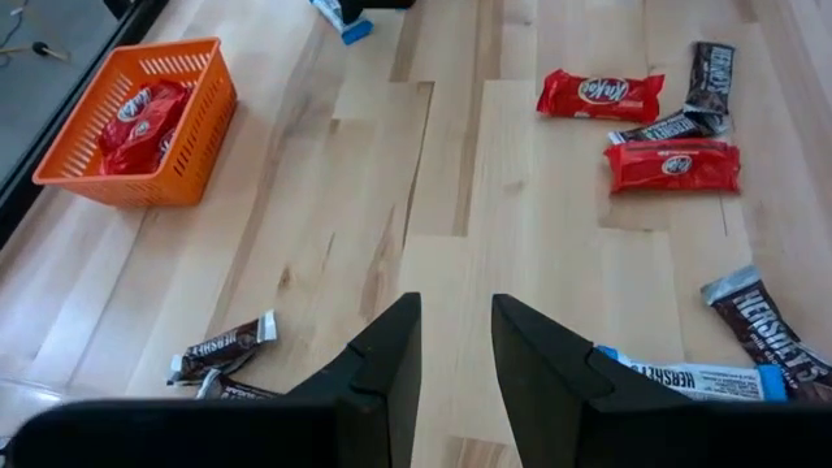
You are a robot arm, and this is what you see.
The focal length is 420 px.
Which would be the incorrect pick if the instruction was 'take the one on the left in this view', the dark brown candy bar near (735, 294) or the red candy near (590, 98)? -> The dark brown candy bar
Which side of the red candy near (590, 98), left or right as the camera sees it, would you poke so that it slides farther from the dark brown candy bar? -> Right
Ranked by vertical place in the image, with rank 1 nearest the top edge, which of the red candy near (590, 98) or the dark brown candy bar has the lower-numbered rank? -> The red candy
